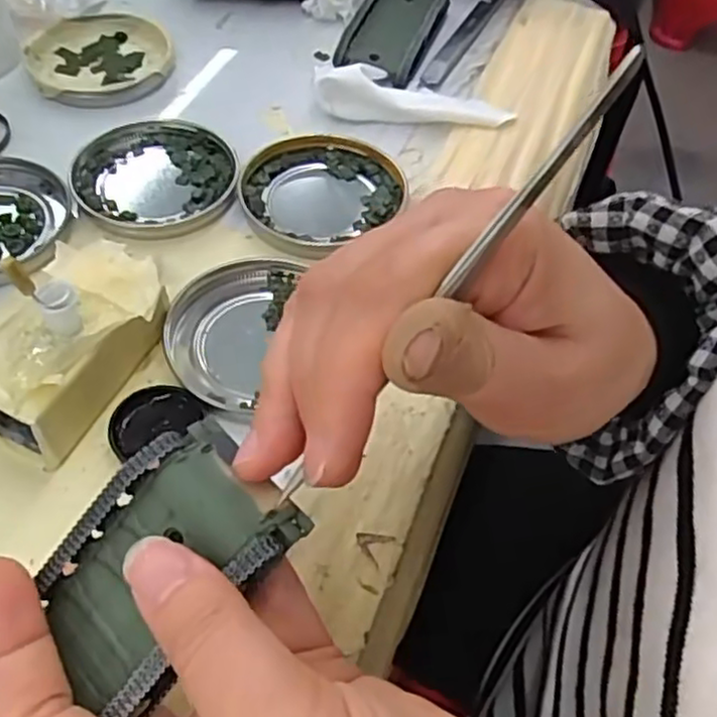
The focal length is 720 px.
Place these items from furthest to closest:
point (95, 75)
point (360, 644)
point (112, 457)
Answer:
1. point (95, 75)
2. point (112, 457)
3. point (360, 644)

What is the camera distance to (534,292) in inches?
7.05

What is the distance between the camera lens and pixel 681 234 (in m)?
0.224

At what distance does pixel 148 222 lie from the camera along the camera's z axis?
0.332 meters

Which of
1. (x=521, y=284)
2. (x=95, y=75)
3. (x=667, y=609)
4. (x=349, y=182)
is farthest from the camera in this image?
(x=95, y=75)

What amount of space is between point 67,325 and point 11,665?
0.402 ft

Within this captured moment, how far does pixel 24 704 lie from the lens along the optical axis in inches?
6.21

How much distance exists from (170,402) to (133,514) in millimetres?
94

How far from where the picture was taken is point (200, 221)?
33.1cm

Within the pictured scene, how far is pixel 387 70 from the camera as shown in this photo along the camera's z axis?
0.405 m

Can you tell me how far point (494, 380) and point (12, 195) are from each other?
272 mm

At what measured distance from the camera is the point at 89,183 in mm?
342

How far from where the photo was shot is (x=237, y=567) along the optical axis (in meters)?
0.164

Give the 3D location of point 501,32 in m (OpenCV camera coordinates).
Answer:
(0.088, -0.202, 0.455)

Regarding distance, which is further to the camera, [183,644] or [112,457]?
[112,457]

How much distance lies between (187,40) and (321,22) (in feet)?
0.293

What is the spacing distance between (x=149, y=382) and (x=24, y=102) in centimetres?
20.8

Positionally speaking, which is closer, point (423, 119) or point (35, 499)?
point (35, 499)

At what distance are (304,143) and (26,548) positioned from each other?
0.765ft

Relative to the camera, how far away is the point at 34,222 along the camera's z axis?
324 millimetres

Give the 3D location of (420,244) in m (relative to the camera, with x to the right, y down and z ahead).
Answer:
(0.014, -0.026, 0.166)

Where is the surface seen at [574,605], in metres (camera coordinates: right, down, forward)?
(0.084, 0.097, 0.287)

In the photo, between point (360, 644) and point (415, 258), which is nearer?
point (415, 258)
